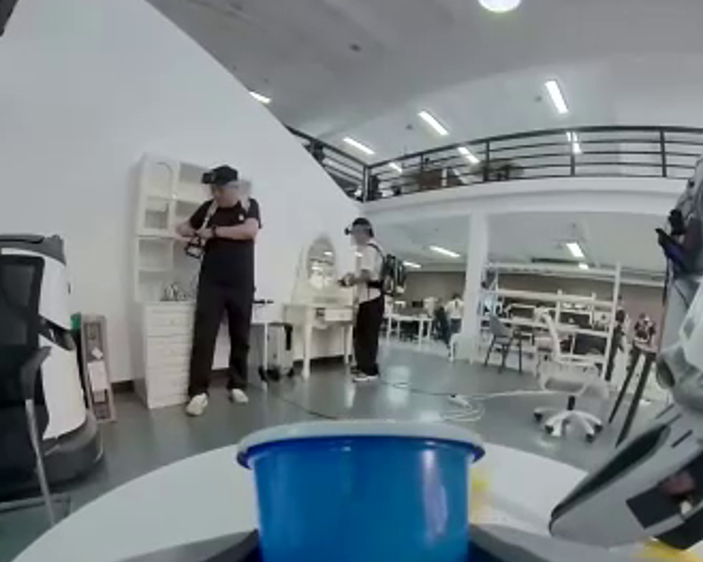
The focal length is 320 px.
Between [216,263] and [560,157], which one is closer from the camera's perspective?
[216,263]

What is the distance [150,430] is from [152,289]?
45.04 inches

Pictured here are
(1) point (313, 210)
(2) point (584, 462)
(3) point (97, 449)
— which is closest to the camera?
(3) point (97, 449)

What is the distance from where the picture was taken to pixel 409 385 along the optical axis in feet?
9.814

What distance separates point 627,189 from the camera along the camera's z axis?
3.395 m

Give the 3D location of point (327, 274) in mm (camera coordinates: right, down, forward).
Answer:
(-281, -81, 3932)

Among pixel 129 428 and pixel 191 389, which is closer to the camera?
pixel 129 428

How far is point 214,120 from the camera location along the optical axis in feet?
9.357

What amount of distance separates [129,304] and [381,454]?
9.370ft

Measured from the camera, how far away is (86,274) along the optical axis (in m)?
2.093

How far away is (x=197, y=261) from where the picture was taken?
2627 mm

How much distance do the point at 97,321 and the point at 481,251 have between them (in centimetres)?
471.6

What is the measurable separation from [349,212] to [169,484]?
13.888 feet

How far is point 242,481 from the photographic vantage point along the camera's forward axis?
0.217m

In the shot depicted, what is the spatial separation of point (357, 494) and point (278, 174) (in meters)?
3.624

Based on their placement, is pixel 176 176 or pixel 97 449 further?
pixel 176 176

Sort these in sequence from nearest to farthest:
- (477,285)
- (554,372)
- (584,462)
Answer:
(584,462) < (554,372) < (477,285)

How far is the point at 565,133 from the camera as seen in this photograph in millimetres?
4143

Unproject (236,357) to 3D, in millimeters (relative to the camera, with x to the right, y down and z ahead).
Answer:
(-889, 556, 2344)

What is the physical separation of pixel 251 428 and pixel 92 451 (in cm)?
93.0

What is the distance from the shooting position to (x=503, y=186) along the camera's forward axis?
178.46 inches

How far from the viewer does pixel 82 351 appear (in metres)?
1.593

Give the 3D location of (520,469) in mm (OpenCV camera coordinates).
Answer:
(171, 178, 257)
